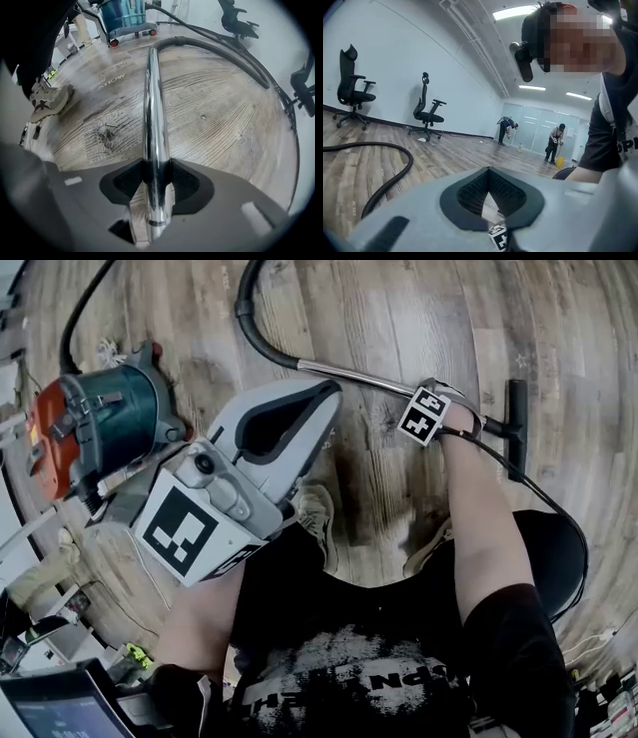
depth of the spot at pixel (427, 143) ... 126 centimeters
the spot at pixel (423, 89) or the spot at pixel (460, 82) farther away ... The spot at pixel (460, 82)
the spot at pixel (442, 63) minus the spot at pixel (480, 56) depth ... -55 centimeters
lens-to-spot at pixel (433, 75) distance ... 177 centimeters
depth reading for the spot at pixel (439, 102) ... 155 centimeters
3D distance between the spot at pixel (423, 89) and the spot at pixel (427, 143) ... 98 centimeters
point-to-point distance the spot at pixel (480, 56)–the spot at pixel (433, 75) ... 168 centimeters
